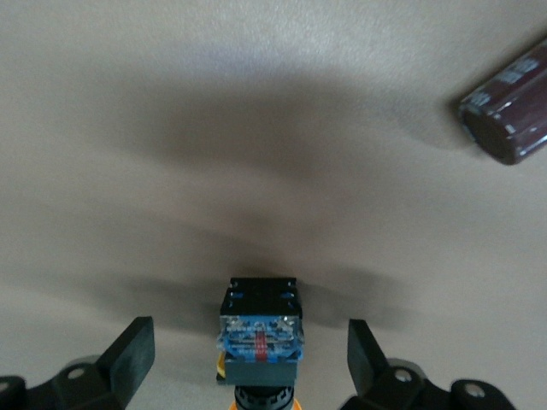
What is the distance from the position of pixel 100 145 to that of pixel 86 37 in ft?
0.14

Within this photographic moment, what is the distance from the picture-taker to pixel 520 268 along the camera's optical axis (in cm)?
15.3

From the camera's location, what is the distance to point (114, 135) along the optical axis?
0.448 ft

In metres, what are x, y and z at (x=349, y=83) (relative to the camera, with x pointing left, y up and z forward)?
(-0.029, 0.047, 0.127)

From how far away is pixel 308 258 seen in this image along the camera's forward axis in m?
0.15

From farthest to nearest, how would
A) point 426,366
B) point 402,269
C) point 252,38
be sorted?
point 426,366
point 402,269
point 252,38

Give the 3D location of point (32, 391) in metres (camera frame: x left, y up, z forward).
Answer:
(0.077, -0.059, 0.104)

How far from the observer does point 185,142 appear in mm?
137

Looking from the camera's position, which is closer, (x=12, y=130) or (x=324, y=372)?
(x=12, y=130)

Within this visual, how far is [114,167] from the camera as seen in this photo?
0.14m

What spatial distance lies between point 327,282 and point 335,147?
2.56 inches

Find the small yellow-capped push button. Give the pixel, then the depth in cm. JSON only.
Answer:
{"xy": [257, 329], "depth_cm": 13.7}

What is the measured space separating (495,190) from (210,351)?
15.8 centimetres

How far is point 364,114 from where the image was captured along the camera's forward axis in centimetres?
13.0

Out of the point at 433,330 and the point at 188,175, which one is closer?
the point at 188,175

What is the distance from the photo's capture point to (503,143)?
0.11 metres

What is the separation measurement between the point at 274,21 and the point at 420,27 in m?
0.05

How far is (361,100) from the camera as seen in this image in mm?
129
